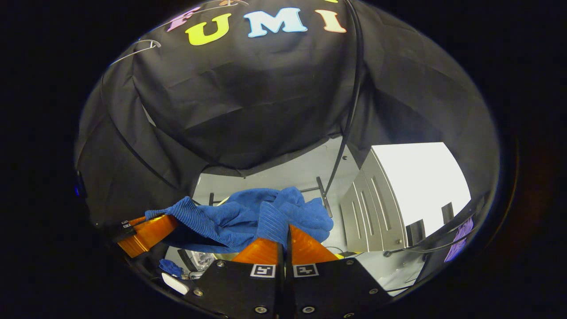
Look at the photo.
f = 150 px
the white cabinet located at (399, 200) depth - 0.273 m
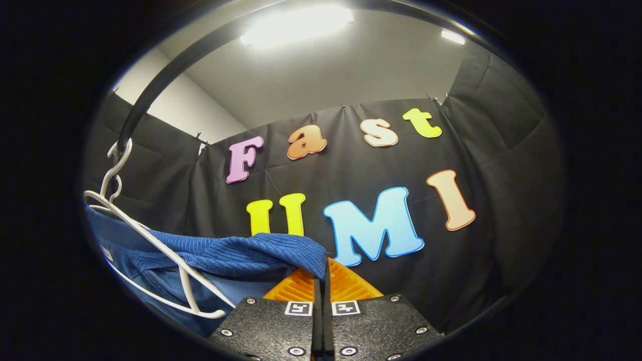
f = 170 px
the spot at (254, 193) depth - 0.851 m
